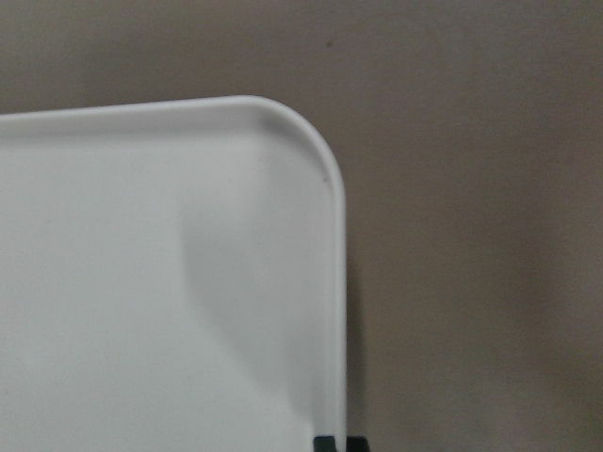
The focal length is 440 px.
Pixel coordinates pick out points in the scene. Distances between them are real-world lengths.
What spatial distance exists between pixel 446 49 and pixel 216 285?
0.163m

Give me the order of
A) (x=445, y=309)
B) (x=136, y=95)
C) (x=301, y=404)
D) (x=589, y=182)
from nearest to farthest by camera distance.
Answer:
(x=301, y=404) → (x=589, y=182) → (x=445, y=309) → (x=136, y=95)

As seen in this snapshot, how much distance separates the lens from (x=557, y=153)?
214 mm

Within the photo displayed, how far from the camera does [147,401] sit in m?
0.188

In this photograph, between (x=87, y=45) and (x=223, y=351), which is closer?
(x=223, y=351)

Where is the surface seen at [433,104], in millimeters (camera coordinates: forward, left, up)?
(228, -69, 63)

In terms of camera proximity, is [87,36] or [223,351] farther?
[87,36]

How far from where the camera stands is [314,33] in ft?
0.789

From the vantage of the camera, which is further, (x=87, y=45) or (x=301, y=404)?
(x=87, y=45)

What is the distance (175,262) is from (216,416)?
67mm

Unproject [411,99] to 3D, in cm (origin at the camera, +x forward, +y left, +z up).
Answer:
(23.1, -5.7, 6.6)

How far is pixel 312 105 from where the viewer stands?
0.247 metres

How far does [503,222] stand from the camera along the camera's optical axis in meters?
0.227

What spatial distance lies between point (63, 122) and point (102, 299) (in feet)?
0.287

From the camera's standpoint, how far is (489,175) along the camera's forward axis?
0.739 feet

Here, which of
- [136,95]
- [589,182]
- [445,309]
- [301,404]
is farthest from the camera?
[136,95]

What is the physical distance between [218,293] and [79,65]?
0.206 metres

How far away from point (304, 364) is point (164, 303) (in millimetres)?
67

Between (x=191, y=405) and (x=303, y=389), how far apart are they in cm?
5.0

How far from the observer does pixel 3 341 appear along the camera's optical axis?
0.671 ft

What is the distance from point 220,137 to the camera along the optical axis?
19.1 cm

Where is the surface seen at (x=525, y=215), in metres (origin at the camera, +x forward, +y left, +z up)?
(0.223, -0.114, 0.005)

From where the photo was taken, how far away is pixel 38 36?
298 millimetres
